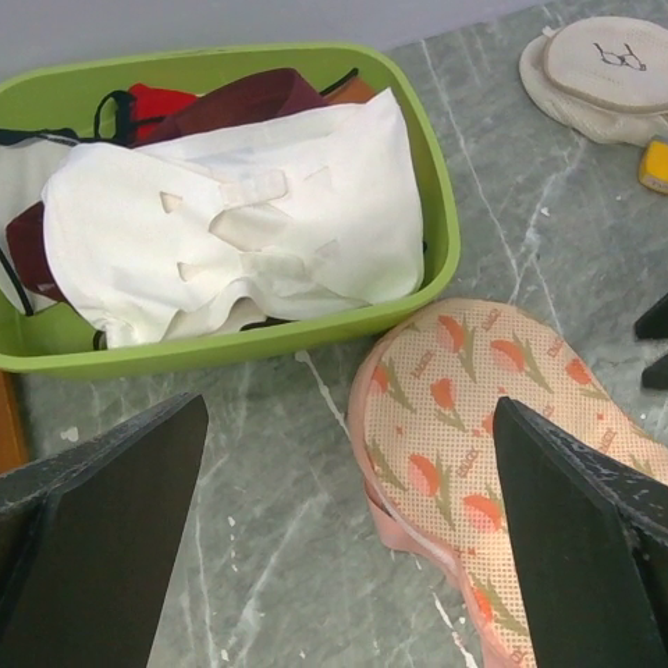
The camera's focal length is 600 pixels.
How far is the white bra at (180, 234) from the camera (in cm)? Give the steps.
Real size ≈ 25.6 cm
Opposite edges: (48, 258), (418, 192)
Size in the image = √((418 - 48)² + (258 - 192)²) = 376 px
Depth = focal length · real size / size in the image = 600 · 25.6 / 376 = 40.9 cm
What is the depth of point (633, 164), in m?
0.588
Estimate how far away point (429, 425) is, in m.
0.419
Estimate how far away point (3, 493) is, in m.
0.084
